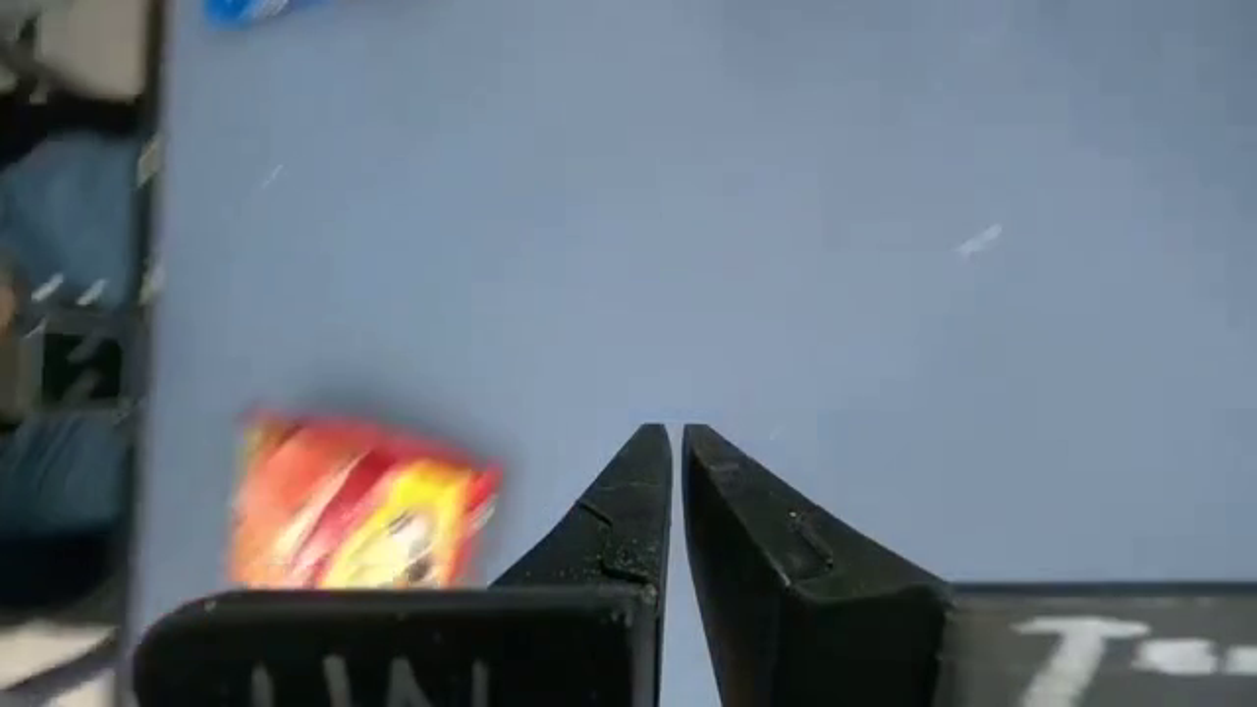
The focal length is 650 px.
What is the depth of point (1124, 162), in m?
0.207
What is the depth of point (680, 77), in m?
0.257
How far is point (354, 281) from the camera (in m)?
0.297
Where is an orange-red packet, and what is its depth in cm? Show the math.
Location: (354, 505)
Edge pixels: (235, 499), (490, 514)
Size in pixels = √((490 − 235)² + (514 − 499)²) = 255 px
Physical size ≈ 10.8 cm
Depth = focal length × physical size ÷ size in pixels = 650 × 10.8 ÷ 255 = 27.5 cm
